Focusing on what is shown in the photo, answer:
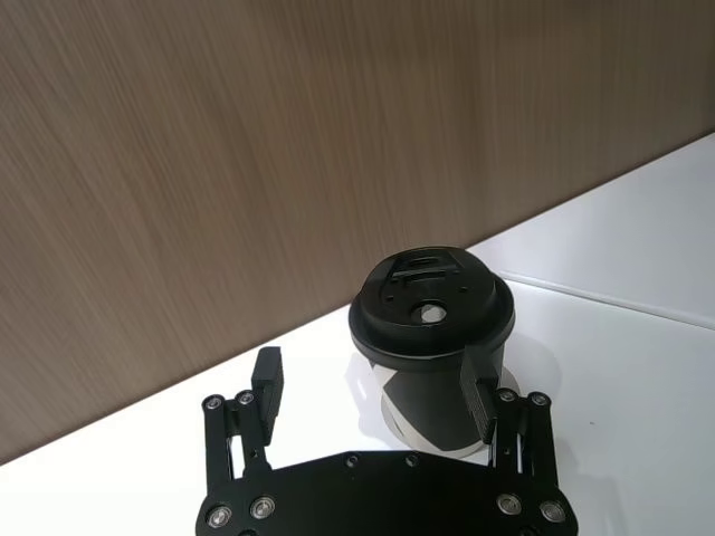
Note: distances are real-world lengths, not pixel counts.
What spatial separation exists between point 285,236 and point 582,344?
0.248 meters

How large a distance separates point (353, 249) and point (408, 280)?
176mm

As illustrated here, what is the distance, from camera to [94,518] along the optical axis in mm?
277

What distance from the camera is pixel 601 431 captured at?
0.840 feet

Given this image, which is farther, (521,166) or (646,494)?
(521,166)

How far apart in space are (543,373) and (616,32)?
1.250ft

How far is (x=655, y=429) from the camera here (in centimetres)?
25.1

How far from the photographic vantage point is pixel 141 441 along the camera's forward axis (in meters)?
0.330

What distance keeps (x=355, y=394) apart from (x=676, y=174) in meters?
0.480

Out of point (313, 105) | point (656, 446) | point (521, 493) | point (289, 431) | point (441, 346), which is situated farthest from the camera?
point (313, 105)

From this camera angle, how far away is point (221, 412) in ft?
0.492

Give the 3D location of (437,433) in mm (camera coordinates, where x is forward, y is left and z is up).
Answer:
(244, -45, -91)

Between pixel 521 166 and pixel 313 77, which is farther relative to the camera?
pixel 521 166

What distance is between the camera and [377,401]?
1.044 feet

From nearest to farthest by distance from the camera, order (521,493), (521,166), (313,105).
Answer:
(521,493) → (313,105) → (521,166)

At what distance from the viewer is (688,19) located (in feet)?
1.610

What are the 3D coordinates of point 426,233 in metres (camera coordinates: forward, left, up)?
(0.444, -0.070, 0.037)

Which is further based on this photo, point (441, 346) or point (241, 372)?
point (241, 372)

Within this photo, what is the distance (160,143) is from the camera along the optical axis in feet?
1.010

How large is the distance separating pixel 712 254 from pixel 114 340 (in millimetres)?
508

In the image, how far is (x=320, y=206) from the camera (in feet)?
1.248

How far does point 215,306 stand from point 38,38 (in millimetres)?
214

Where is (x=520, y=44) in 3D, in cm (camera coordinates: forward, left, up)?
(40.8, -15.3, 21.2)
